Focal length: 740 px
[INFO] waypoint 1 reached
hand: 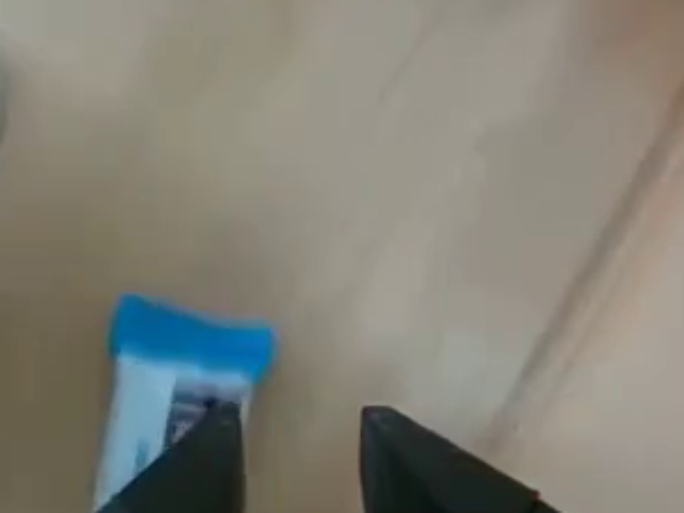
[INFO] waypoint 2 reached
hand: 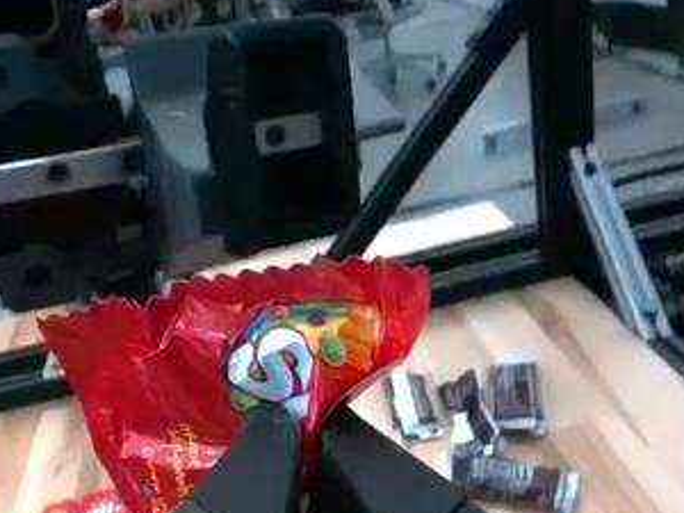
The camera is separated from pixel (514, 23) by 55.4 cm.
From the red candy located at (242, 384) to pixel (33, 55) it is 12.3 cm.
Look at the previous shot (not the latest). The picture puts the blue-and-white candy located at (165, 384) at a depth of 14.4 cm.
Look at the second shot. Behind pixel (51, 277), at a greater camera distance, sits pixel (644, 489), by 22.3 cm.
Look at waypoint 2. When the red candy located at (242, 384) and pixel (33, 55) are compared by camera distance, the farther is pixel (33, 55).
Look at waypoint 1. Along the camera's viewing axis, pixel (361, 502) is 15.6 cm out.
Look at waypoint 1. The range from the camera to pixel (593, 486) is 16.3 cm.
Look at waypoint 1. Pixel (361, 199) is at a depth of 16.7 cm.
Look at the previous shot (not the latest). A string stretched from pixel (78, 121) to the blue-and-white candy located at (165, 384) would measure 6.3 cm.
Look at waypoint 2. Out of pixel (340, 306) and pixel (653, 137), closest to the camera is pixel (340, 306).
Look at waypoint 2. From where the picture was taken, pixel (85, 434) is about 53.8 cm away.
